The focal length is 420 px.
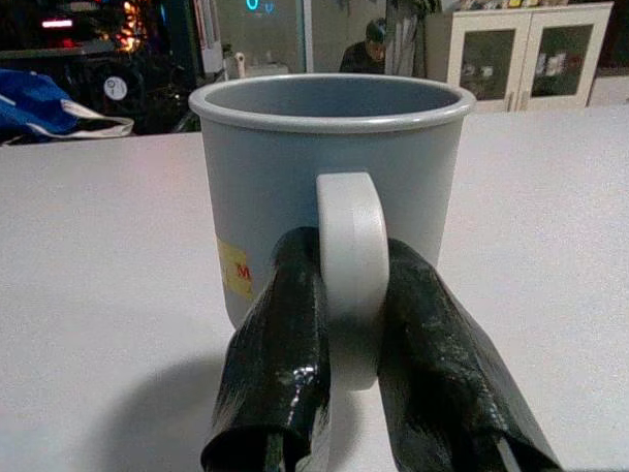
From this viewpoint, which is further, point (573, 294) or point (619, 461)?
point (573, 294)

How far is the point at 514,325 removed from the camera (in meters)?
0.216

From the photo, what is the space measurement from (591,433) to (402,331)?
0.477ft

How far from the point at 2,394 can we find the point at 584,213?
0.389 metres

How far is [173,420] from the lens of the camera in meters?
0.172

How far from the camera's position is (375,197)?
0.081 metres

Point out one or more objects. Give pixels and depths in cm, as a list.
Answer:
- yellow label (233, 268): 13.7 cm
- handle (353, 274): 7.2 cm

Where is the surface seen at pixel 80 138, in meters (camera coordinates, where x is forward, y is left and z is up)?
(0.746, 0.424, 0.176)

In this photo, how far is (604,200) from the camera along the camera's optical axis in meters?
0.346

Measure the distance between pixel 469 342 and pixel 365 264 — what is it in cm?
2.1

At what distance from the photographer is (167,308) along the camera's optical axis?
23.8cm

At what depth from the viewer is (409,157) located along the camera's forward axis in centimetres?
10.1

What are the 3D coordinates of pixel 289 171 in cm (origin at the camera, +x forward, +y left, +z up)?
(10.0, 0.6, 1.5)

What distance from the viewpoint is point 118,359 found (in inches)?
8.00

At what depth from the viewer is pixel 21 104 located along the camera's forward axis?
785 millimetres

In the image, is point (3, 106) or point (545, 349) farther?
point (3, 106)

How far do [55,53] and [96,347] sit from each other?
933mm

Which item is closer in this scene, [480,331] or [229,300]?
[480,331]
